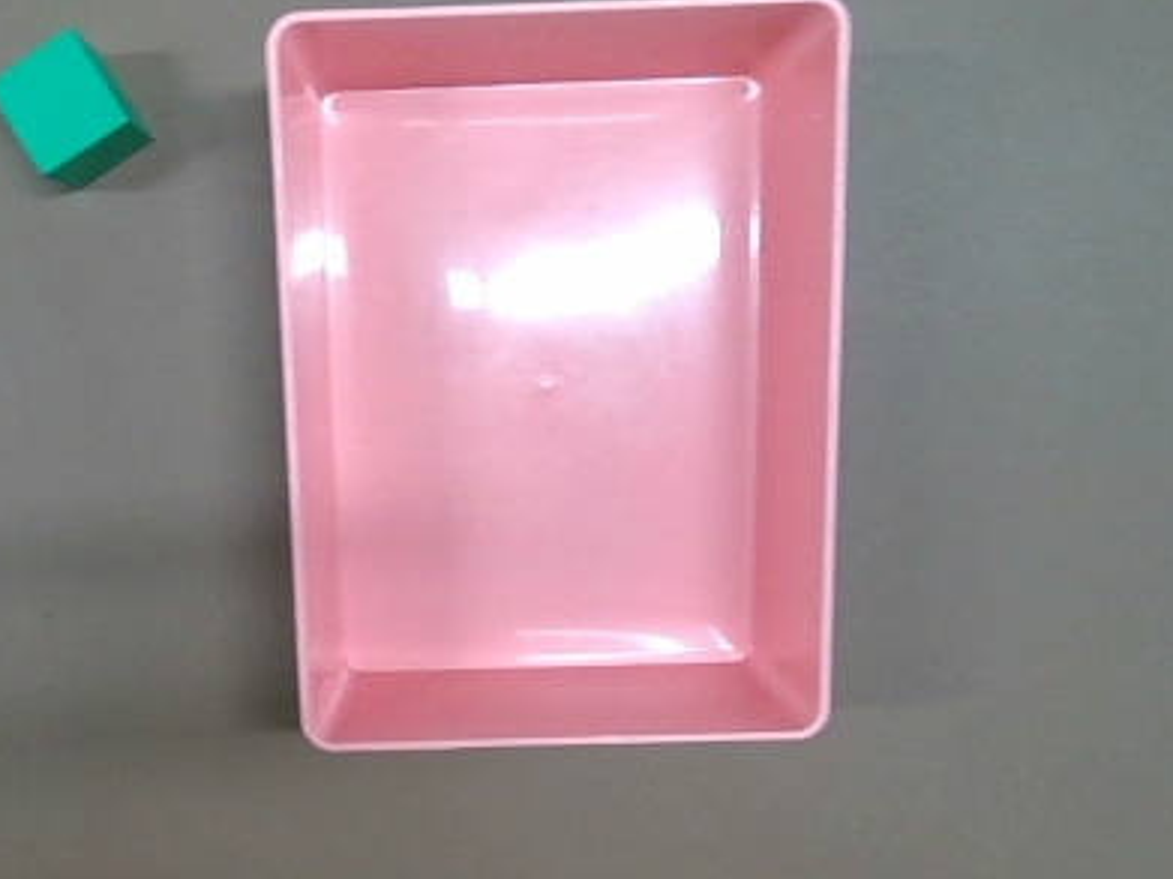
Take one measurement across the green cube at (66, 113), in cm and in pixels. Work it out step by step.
Physical span ≈ 5.1 cm
Edge pixels: (23, 142), (113, 82)
Apparent span = √((113 − 23)² + (142 − 82)²) = 108 px
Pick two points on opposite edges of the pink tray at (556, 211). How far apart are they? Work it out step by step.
Physical span ≈ 32.6 cm
Edge pixels: (556, 5), (580, 740)
Apparent span = √((580 − 556)² + (740 − 5)²) = 735 px
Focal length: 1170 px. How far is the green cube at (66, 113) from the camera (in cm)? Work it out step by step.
Depth = focal length × physical span ÷ apparent span = 1170 × 5.1 ÷ 108 = 55.2 cm
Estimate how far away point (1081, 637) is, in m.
0.62
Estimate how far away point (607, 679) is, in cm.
60.9
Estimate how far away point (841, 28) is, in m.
0.47
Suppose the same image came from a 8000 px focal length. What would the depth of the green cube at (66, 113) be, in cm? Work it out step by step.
Depth = focal length × physical span ÷ apparent span = 8000 × 5.1 ÷ 108 = 377.8 cm
